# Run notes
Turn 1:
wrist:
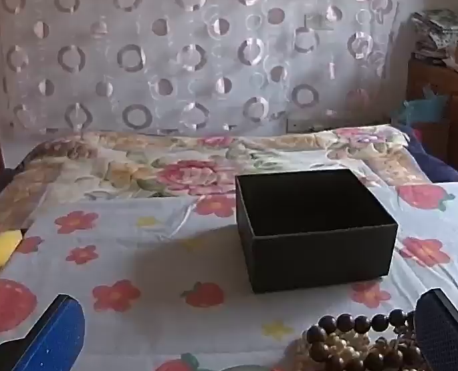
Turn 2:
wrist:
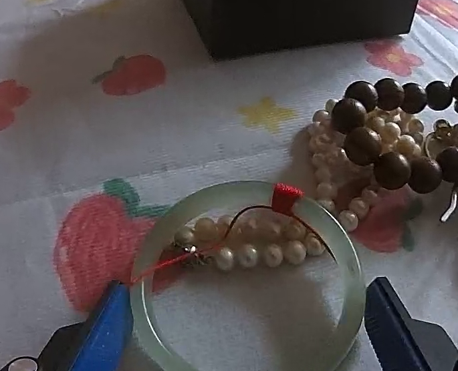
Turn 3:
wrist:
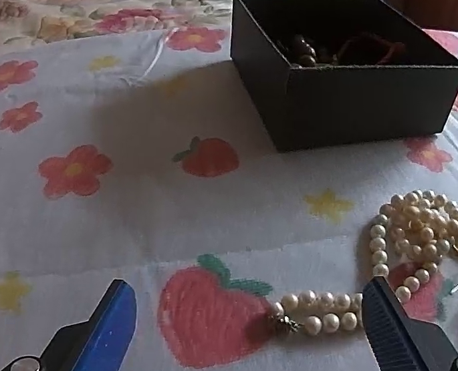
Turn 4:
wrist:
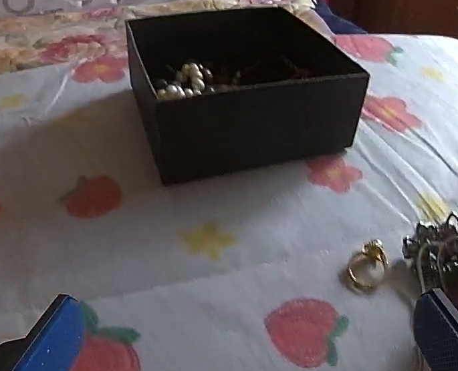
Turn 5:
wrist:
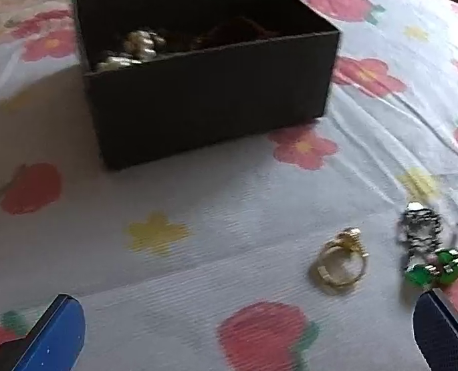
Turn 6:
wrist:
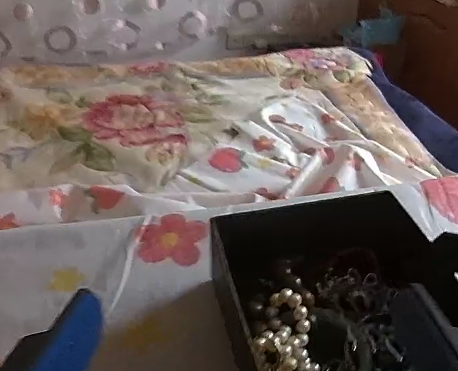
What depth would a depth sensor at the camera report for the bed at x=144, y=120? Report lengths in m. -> About 0.99 metres.
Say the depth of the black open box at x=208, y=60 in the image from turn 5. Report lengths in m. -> About 0.17 metres.
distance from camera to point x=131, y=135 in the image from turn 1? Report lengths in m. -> About 1.52 metres.
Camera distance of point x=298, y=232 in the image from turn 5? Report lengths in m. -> About 0.18 metres.
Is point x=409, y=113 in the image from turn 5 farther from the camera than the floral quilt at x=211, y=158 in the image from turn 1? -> No.
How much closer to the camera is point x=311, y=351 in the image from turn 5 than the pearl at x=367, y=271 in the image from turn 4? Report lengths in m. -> 0.05 metres.
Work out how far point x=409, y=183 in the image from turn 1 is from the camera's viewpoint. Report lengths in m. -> About 1.15 metres.
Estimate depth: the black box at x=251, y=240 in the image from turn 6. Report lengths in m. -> About 0.25 metres.
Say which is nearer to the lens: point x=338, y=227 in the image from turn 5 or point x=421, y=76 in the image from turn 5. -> Point x=338, y=227 in the image from turn 5.
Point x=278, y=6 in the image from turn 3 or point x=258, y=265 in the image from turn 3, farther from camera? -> Point x=278, y=6 in the image from turn 3.
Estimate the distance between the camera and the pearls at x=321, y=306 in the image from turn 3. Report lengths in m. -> About 0.16 metres.
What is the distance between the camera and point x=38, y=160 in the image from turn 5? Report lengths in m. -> About 0.20 metres.
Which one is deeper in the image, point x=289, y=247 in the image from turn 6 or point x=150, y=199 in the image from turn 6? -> Point x=150, y=199 in the image from turn 6.
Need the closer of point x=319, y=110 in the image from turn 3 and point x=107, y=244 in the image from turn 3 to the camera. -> Point x=107, y=244 in the image from turn 3.
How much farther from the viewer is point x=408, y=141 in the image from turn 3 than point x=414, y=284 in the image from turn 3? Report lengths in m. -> About 0.09 metres.
